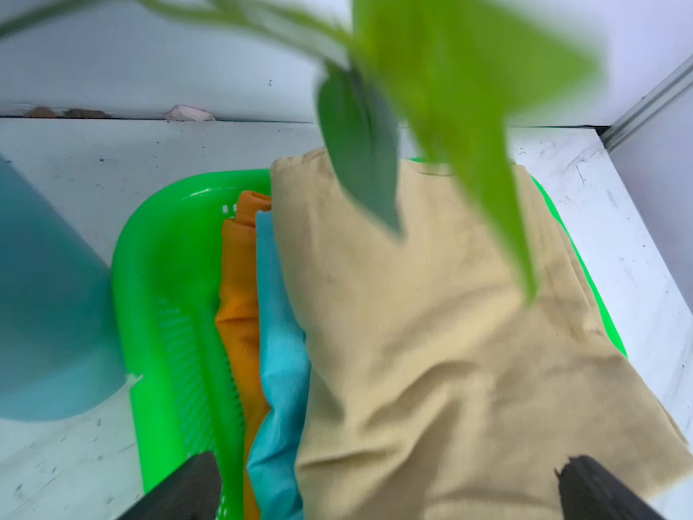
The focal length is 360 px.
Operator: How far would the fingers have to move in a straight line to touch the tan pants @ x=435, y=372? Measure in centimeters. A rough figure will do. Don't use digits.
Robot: thirteen centimetres
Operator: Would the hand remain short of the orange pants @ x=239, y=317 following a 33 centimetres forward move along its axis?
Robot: no
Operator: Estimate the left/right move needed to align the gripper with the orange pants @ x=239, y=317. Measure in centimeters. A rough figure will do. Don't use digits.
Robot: thirteen centimetres to the left
